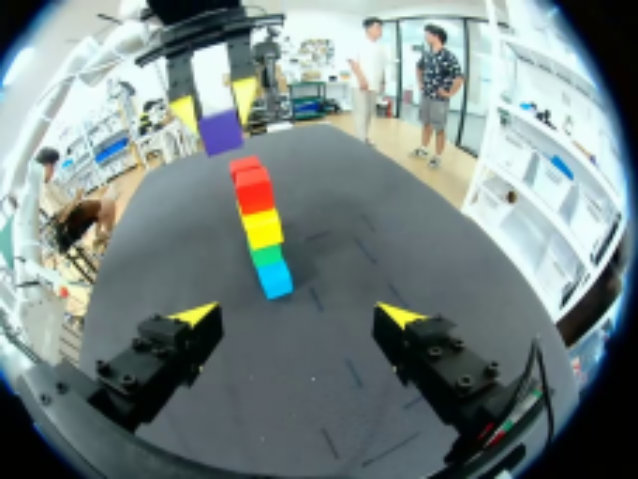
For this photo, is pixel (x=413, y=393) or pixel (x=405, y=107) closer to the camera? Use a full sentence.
Between pixel (x=413, y=393) and pixel (x=405, y=107), the one closer to the camera is pixel (x=413, y=393).
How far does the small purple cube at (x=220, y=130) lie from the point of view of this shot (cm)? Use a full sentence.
The distance from the camera to the small purple cube at (x=220, y=130) comes out to 13.8cm.
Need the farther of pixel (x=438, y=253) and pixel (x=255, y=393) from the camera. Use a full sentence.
Comparing pixel (x=255, y=393) and pixel (x=438, y=253), the more distant object is pixel (x=438, y=253).
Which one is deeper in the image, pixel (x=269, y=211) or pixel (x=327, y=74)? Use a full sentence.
Of pixel (x=327, y=74) and pixel (x=269, y=211), the more distant from the viewpoint is pixel (x=327, y=74).
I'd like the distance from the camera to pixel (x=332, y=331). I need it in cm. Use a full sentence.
Looking through the camera, pixel (x=332, y=331) is about 18.6cm away.
